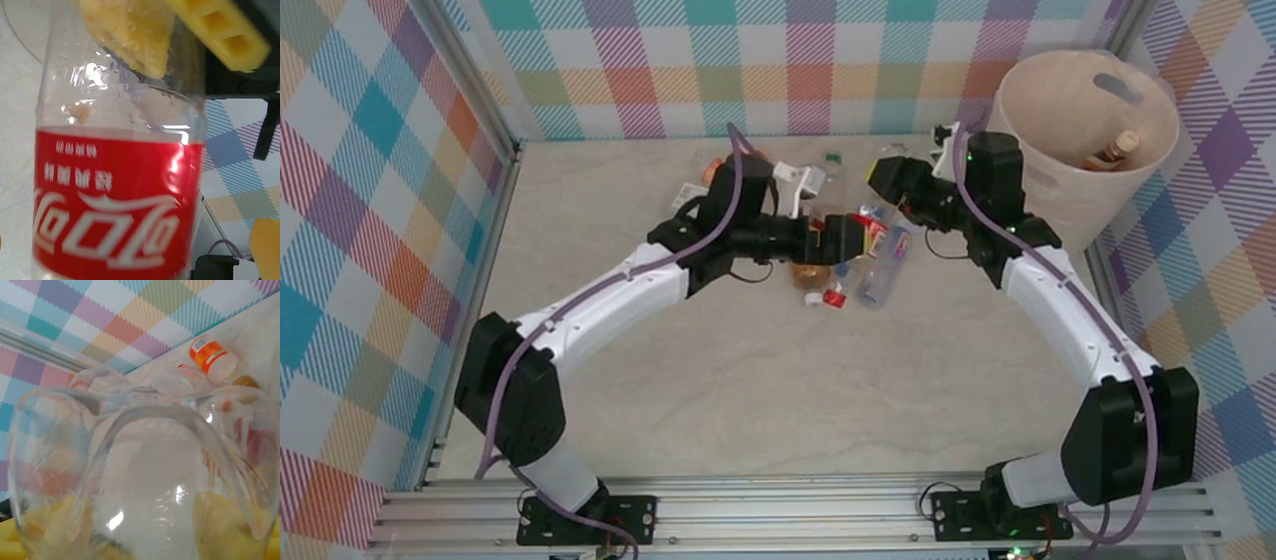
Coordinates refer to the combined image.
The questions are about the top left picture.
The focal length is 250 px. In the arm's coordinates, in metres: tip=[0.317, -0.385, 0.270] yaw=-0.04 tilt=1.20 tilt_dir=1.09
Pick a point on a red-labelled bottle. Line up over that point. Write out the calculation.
Red-labelled bottle: pixel (113, 200)
Where the gripper would land: (124, 232)
Gap right in the picture ≈ -0.021 m
Gap up in the picture ≈ 0.004 m
Picture right, in the arm's axes = (cos(yaw), sin(yaw)) = (cos(-0.04), sin(-0.04)) = (0.999, -0.040)
Picture up, in the arm's axes = (-sin(yaw), cos(yaw)) = (0.040, 0.999)
Move = gap right × picture right + gap up × picture up = -0.021 × (0.999, -0.040) + 0.004 × (0.040, 0.999) = (-0.021, 0.005) m
New position = tip + move = (0.317, -0.385) + (-0.021, 0.005) = (0.296, -0.380) m
Distance to move = √((-0.021)² + 0.005²) = 0.022 m
Lined up already (within 0.02 m)? 0.022 ≥ 0.02, so no
